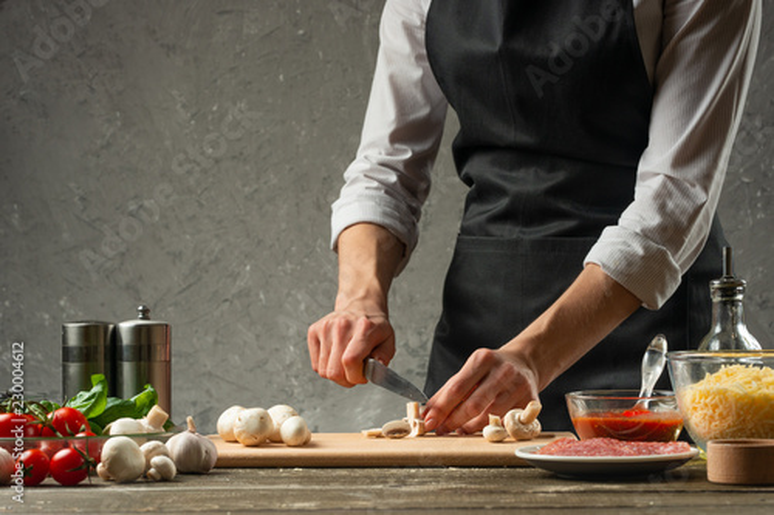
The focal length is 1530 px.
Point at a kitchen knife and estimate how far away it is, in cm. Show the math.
Position in the image: (392, 381)
Edge pixels: (366, 365), (426, 401)
Size in the image = √((426 - 366)² + (401 - 365)²) = 70 px
Real size ≈ 8.2 cm
Depth = focal length · real size / size in the image = 1530 · 8.2 / 70 = 179.2 cm
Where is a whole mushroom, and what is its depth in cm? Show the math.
Position in the image: (121, 460)
Edge pixels: (115, 436), (127, 481)
Size in the image = √((127 - 115)² + (481 - 436)²) = 47 px
Real size ≈ 4.3 cm
Depth = focal length · real size / size in the image = 1530 · 4.3 / 47 = 140.0 cm
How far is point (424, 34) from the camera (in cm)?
208.6
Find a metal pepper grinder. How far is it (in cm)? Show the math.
Position in the image: (144, 358)
Edge pixels: (138, 308), (164, 410)
Size in the image = √((164 - 138)² + (410 - 308)²) = 105 px
Real size ≈ 12.0 cm
Depth = focal length · real size / size in the image = 1530 · 12.0 / 105 = 174.9 cm
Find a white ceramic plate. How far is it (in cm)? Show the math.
Position in the image: (604, 463)
Edge pixels: (516, 455), (697, 455)
Size in the image = 697 - 516 = 181 px
Real size ≈ 16.3 cm
Depth = focal length · real size / size in the image = 1530 · 16.3 / 181 = 137.8 cm
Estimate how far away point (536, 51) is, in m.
1.947
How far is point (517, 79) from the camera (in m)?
1.970
